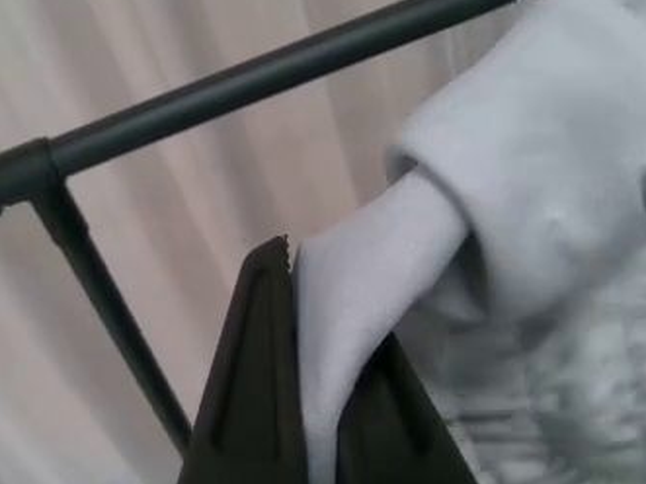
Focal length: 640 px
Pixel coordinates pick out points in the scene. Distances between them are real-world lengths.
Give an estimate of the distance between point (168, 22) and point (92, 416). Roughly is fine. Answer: Around 81 cm.
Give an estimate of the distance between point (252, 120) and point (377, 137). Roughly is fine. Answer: Around 23 cm.
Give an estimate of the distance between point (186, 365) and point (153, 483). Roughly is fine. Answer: Around 32 cm.
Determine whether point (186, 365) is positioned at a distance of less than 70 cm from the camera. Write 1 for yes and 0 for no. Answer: 0
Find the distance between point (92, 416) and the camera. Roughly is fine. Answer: Around 129 cm.
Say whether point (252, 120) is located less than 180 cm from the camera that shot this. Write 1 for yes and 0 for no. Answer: 1
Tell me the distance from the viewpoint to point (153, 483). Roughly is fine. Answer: Around 143 cm.
